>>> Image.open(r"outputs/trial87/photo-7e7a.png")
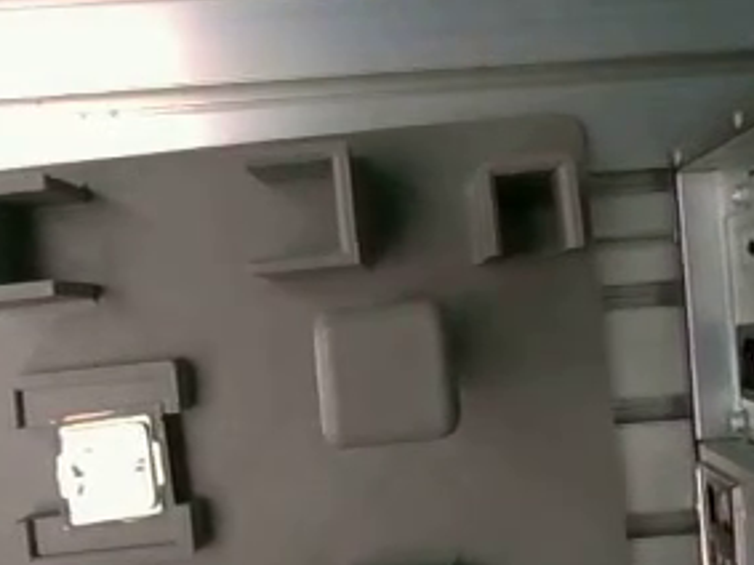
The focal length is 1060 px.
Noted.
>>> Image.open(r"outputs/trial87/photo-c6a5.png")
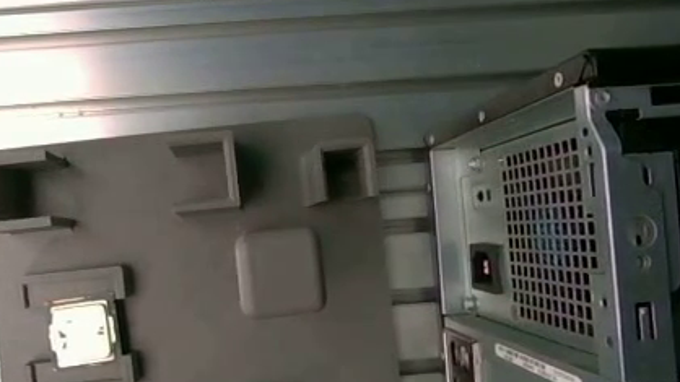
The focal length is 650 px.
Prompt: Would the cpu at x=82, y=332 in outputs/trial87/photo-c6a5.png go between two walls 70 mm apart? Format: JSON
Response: {"estimate": true}

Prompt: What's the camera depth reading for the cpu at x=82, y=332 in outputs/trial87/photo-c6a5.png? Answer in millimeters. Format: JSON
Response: {"estimate_mm": 340}

